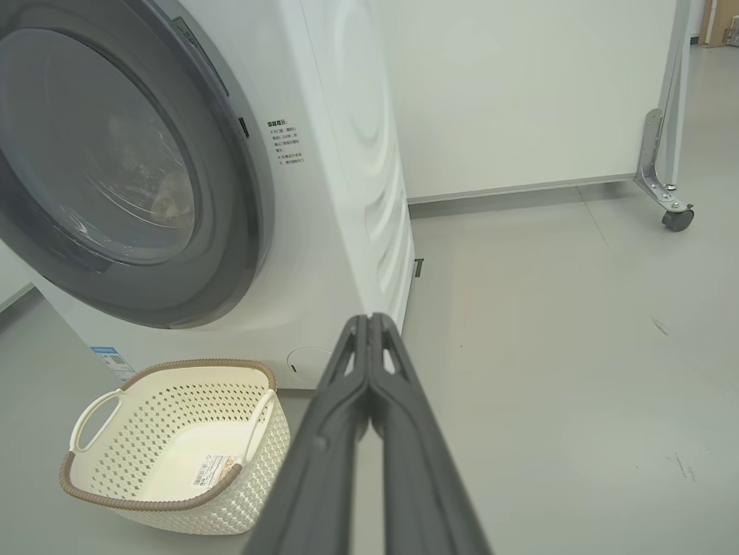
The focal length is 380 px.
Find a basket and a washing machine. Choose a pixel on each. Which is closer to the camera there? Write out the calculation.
Basket: pixel (176, 465), depth ≈ 63.8 cm
Washing machine: pixel (241, 93), depth ≈ 38.2 cm
Depths: 38.2 < 63.8
Closer to the camera: washing machine
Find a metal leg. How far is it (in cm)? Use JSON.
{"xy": [679, 214], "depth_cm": 85.8}
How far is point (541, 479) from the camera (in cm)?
50.4
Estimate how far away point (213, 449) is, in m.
0.648
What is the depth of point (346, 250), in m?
0.472
